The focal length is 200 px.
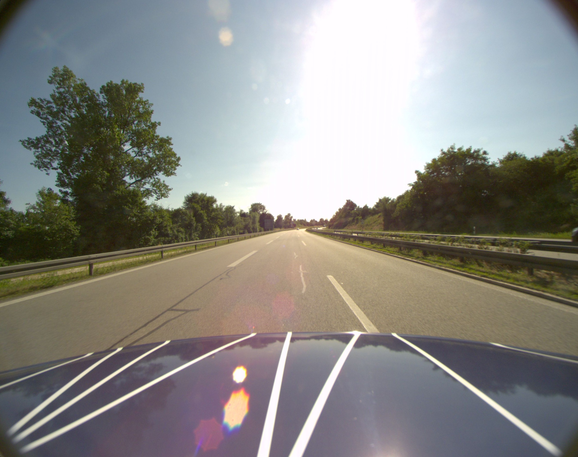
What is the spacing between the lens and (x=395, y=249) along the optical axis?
11870 millimetres

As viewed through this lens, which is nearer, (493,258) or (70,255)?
(493,258)

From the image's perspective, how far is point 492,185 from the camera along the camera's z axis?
104 feet

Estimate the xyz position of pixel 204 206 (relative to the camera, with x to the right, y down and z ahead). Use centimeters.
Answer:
(-2300, -649, 5424)

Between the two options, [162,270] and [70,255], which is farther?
[70,255]

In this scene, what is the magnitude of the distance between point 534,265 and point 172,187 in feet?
181

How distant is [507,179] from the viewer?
82.4 feet

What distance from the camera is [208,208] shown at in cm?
5338

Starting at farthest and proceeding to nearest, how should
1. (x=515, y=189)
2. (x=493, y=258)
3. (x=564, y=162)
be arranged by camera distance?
(x=515, y=189), (x=564, y=162), (x=493, y=258)

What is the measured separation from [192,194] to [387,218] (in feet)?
175

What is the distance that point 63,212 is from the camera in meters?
24.2

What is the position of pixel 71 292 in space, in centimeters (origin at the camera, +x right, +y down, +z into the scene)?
(-622, 177, 578)

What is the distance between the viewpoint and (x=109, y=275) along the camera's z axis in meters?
7.79

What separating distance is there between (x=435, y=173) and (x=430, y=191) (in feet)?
9.66

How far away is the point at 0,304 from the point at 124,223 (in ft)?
114

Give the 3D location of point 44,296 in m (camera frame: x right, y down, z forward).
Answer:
(-6.68, 1.78, 5.53)

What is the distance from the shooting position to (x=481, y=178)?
27688 millimetres

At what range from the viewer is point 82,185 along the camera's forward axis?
32.8m

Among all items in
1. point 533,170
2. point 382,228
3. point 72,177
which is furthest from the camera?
point 382,228

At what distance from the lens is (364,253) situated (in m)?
12.2

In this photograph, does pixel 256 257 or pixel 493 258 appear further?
pixel 256 257

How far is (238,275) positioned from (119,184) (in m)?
41.0

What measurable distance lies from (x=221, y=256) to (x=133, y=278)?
5.55 meters
